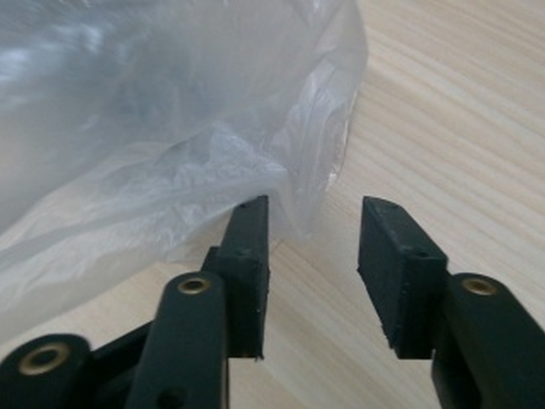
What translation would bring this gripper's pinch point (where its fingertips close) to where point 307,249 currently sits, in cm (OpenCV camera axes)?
(0.5, 1.6, 6.9)

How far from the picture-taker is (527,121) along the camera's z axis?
19.8cm

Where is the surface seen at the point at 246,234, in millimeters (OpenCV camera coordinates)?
(-6, 7, 85)

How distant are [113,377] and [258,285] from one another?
0.100 ft

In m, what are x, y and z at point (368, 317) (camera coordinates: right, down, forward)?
(0.044, 0.051, 0.167)

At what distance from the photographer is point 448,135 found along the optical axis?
7.84 inches

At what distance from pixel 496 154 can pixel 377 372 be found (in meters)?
0.128

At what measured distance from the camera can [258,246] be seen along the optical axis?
81 millimetres

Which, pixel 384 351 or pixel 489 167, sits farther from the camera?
pixel 489 167

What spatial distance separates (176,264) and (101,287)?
37mm

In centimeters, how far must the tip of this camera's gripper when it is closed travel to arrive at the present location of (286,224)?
7.1

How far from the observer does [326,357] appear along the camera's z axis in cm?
16.2

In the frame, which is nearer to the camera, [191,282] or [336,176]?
[191,282]

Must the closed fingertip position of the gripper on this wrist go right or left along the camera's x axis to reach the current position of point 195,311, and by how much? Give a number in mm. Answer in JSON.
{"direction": "left", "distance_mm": 26}

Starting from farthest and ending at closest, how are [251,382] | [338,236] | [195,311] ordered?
[338,236] > [251,382] > [195,311]

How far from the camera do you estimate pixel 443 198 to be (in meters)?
0.186

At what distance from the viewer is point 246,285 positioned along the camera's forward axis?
7.5 centimetres

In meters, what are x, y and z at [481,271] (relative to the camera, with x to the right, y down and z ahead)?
(0.098, 0.032, 0.170)

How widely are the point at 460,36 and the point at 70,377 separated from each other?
0.258 metres

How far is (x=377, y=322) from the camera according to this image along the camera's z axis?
166 millimetres

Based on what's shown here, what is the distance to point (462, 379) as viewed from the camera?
0.065m

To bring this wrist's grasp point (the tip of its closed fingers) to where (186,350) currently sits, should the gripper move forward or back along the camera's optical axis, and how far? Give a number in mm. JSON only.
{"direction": "back", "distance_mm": 57}

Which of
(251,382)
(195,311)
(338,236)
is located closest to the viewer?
(195,311)

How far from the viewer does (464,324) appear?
2.43 inches

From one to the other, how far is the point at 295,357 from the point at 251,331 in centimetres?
9.7
